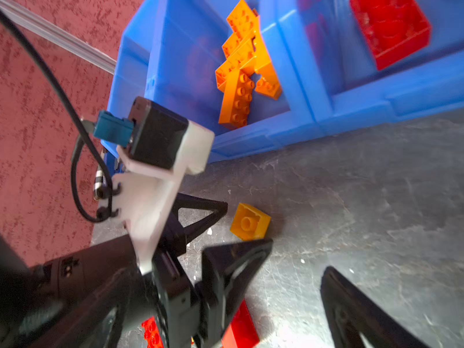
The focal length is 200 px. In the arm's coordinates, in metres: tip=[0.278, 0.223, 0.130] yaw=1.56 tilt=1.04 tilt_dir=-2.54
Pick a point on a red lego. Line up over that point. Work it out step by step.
Red lego: at (395, 28)
Spot straight below the gripper: (313, 260)
Error right in the picture ≈ 0.093 m
Error up in the picture ≈ 0.158 m
Picture right, in the arm's axes = (cos(yaw), sin(yaw)) = (cos(1.56), sin(1.56)) = (0.011, 1.000)
Picture up, in the arm's axes = (-sin(yaw), cos(yaw)) = (-1.000, 0.011)
Move = error right × picture right + error up × picture up = 0.093 × (0.011, 1.000) + 0.158 × (-1.000, 0.011) = (-0.157, 0.095) m
Target = tip + move = (0.278, 0.223) + (-0.157, 0.095) = (0.121, 0.318) m
Length of the move = √((-0.157)² + 0.095²) = 0.184 m
Lined up already (within 0.02 m)? 0.184 ≥ 0.02, so no
